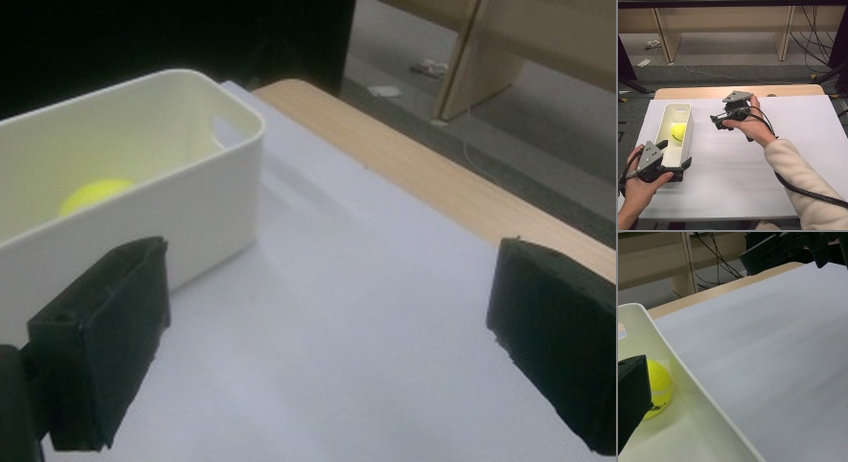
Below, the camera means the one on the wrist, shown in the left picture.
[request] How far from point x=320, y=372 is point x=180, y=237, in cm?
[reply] 11.0 cm
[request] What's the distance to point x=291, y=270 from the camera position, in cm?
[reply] 28.5 cm
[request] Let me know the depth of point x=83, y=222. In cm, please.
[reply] 18.2 cm
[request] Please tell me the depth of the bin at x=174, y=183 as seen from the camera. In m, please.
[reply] 0.206 m
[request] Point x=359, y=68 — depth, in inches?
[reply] 78.1 in
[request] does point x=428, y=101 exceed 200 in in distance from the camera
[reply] No
